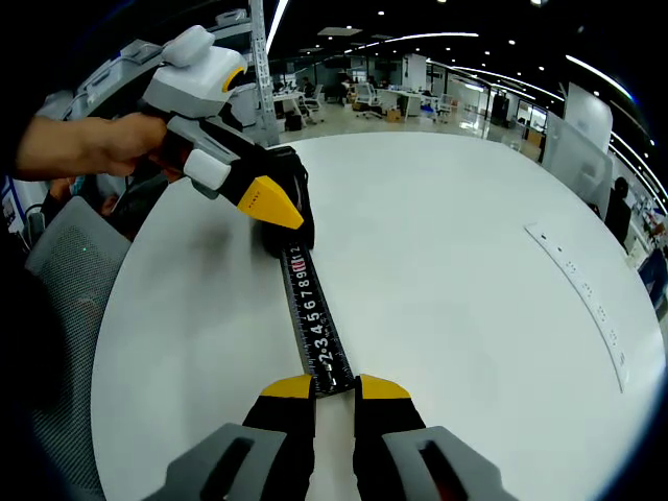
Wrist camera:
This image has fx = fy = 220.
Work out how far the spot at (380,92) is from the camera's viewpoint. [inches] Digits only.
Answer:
142.8
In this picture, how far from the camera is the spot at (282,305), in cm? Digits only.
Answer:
16.8
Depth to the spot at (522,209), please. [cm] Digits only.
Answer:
25.5
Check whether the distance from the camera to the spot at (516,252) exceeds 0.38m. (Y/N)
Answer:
N
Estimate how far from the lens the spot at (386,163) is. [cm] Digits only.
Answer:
34.5
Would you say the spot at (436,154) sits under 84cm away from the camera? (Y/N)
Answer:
Y
